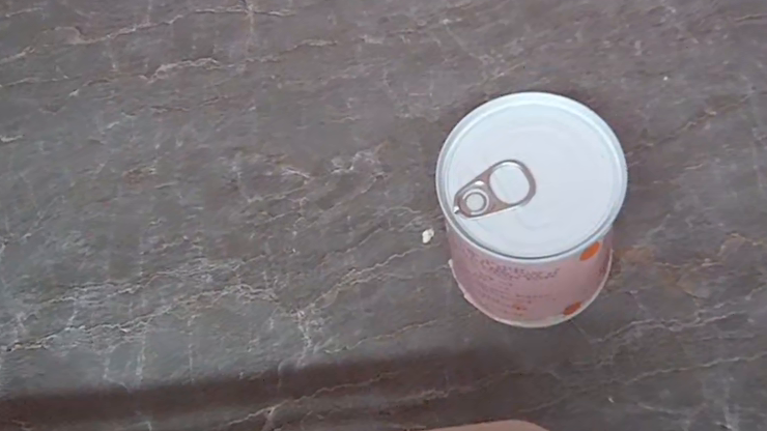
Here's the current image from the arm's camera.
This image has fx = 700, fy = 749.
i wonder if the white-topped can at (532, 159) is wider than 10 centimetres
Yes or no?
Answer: No.
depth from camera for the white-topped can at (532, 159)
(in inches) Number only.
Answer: 11.1
